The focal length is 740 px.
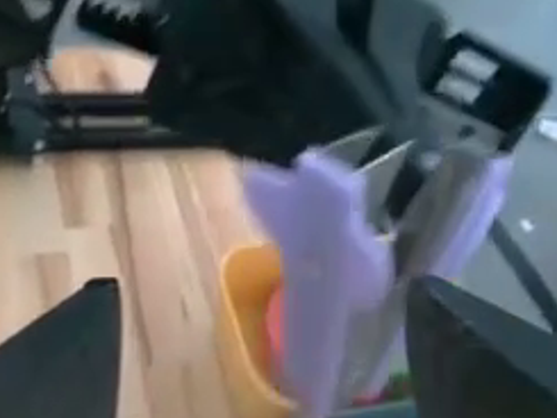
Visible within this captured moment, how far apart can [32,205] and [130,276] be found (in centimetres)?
12.0

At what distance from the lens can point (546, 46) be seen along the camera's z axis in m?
3.093

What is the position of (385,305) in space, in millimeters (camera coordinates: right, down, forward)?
(19, 17, 137)

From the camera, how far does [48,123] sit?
0.719m

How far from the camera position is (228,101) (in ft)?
0.623

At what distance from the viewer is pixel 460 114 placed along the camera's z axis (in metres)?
0.244

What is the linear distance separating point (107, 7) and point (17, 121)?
54.7 centimetres

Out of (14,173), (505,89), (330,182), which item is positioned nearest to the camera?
(330,182)

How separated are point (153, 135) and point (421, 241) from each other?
25.48 inches

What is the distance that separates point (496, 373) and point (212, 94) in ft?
0.404

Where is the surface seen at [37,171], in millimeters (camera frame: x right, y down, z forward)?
(-237, -37, 702)

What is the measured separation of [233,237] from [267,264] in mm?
111

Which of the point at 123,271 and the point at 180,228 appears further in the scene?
the point at 180,228

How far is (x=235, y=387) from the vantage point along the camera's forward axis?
1.839ft

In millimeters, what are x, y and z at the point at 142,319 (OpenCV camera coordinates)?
(-116, 93, 616)

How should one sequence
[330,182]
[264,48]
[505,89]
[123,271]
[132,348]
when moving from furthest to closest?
[123,271], [132,348], [505,89], [264,48], [330,182]

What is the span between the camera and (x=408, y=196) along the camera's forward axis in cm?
14.5

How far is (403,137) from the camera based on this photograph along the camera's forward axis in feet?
0.497

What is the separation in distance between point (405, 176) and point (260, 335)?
0.470 metres

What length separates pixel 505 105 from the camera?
250mm

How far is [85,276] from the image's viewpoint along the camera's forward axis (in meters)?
0.632

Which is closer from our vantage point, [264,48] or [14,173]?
[264,48]
